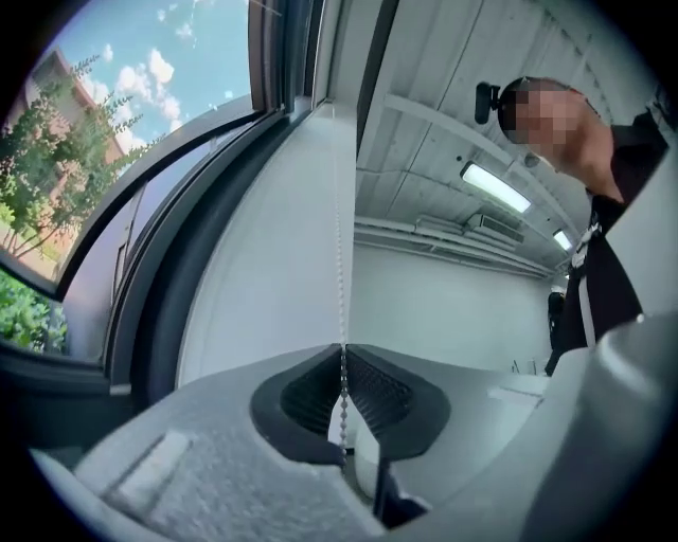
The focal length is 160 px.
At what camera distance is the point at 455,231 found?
1888 millimetres

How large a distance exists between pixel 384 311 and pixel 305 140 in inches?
72.08

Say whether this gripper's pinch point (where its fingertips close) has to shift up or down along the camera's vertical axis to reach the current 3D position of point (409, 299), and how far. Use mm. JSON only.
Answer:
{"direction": "down", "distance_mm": 334}

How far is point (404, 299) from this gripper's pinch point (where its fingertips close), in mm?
2043

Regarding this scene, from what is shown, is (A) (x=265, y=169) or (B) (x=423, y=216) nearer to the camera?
(A) (x=265, y=169)

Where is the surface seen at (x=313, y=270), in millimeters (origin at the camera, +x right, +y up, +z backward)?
(-41, -2, -237)

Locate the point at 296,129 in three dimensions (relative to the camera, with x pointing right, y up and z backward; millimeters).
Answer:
(-162, 513, -465)

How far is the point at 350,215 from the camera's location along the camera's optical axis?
0.295 m

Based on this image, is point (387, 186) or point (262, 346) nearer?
point (262, 346)

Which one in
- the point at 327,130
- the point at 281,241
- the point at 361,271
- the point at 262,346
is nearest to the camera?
the point at 262,346

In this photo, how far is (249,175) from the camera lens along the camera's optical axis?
288 mm

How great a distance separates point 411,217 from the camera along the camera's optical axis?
79.46 inches

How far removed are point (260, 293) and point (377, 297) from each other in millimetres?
1828

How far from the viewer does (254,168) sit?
0.299 meters

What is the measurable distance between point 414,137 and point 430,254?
5.110 feet

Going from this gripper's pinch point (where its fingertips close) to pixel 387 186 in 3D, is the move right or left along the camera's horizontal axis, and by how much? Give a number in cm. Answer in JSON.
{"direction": "right", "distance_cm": 52.9}

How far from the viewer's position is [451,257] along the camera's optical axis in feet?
7.089

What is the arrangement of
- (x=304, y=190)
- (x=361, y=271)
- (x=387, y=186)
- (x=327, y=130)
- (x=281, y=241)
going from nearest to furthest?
(x=281, y=241)
(x=304, y=190)
(x=327, y=130)
(x=387, y=186)
(x=361, y=271)

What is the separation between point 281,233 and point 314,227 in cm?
5.8

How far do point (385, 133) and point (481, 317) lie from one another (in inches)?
109.91

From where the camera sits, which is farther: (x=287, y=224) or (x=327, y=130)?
(x=327, y=130)

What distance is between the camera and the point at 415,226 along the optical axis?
172.5 centimetres

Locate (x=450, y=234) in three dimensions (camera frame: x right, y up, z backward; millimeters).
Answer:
(1441, 456, -1826)

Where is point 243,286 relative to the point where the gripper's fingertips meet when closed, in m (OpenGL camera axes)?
(-0.152, 0.028, -0.105)

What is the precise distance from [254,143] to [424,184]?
183.2 cm

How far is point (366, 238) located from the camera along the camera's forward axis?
210.0cm

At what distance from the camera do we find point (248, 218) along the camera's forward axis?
26.4cm
